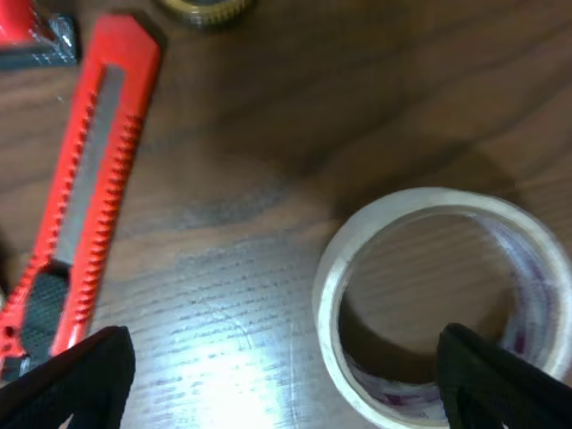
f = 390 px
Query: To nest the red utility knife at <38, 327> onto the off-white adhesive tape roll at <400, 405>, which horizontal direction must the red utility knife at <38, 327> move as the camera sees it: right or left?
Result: right
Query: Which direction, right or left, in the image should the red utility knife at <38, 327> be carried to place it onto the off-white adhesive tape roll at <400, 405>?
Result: right
